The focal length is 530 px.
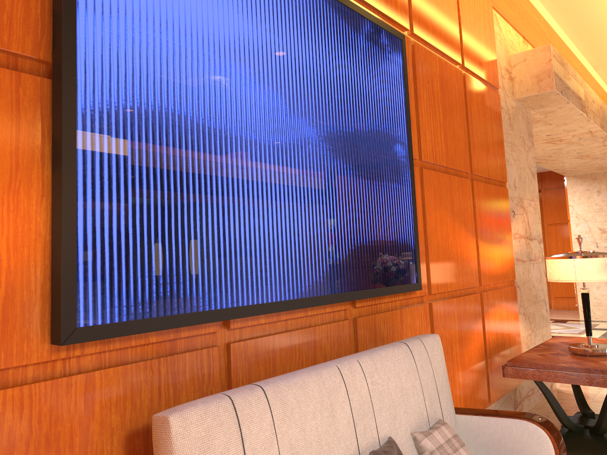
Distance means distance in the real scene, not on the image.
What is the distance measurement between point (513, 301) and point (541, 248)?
1187 mm

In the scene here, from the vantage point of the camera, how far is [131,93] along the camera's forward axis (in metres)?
1.57

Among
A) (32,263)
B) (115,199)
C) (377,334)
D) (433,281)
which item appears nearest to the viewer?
(32,263)

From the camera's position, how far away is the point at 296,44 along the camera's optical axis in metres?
2.22

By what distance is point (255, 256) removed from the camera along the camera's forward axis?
1.91 meters

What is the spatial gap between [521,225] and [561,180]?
781cm

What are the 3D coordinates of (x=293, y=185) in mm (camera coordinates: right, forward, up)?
(-39, 2113, 84)

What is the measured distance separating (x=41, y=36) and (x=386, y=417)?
1737 mm

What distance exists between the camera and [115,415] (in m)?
1.48

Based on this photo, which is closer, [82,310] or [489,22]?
[82,310]

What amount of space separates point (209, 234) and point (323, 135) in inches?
31.4

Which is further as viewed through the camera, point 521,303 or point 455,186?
point 521,303

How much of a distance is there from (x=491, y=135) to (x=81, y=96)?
11.4ft

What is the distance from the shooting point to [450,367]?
125 inches

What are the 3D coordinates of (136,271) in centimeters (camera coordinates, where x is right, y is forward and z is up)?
(-48, 152, -19)

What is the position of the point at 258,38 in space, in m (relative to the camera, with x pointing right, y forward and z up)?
(-0.17, 2.04, 0.65)

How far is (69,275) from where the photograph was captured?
4.46ft

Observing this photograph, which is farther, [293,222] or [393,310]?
[393,310]

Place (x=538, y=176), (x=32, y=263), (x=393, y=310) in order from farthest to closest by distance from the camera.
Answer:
1. (x=538, y=176)
2. (x=393, y=310)
3. (x=32, y=263)

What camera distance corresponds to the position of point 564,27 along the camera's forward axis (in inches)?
268

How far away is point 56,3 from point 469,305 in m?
2.98

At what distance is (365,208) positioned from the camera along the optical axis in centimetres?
252

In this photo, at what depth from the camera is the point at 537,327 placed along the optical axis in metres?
4.76
